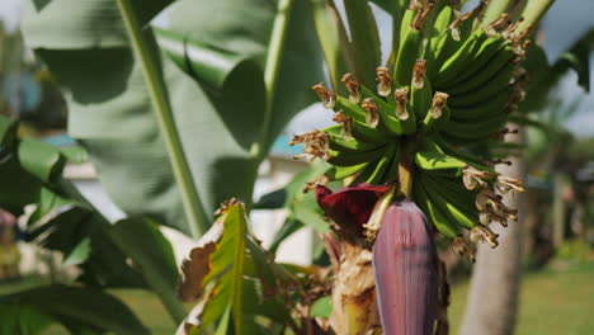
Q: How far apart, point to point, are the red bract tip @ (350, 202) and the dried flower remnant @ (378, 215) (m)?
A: ~0.054 m.
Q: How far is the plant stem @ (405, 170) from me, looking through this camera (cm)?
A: ~122.0 cm.
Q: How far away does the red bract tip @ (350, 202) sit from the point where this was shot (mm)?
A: ~1210 mm.
